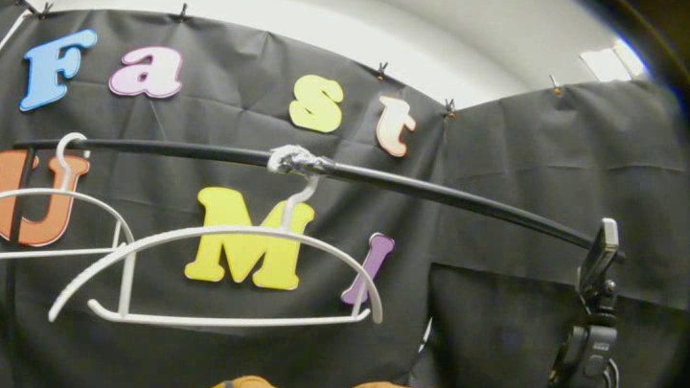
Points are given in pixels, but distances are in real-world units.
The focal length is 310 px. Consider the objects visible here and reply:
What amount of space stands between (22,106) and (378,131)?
117.8cm

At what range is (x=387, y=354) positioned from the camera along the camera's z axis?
91.4 cm

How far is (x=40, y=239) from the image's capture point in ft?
1.63

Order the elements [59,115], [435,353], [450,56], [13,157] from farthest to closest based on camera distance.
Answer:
[450,56] → [435,353] → [59,115] → [13,157]

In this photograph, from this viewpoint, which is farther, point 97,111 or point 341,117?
point 341,117

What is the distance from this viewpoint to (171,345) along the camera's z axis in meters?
0.66

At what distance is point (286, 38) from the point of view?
98.8 centimetres

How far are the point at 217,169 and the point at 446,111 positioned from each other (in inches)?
37.48

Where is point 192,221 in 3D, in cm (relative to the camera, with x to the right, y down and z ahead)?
(-41.6, 7.9, 76.1)

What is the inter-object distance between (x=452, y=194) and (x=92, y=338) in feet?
3.06

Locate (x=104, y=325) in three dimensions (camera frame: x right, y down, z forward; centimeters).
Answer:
(-63.6, 39.6, 56.7)

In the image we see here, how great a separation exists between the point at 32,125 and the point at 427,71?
1.58 metres

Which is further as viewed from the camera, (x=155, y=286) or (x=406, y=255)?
(x=406, y=255)

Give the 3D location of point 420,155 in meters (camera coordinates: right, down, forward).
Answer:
(0.288, -0.167, 1.127)

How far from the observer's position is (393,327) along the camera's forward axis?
0.94 m

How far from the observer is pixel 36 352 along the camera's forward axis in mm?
412

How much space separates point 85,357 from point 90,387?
0.413ft

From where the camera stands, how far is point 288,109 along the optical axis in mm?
934

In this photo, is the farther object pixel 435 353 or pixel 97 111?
pixel 435 353

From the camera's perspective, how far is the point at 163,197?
72.8cm

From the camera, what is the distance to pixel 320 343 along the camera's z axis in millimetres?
860

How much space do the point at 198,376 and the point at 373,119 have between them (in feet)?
3.73

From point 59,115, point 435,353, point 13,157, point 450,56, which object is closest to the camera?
point 13,157
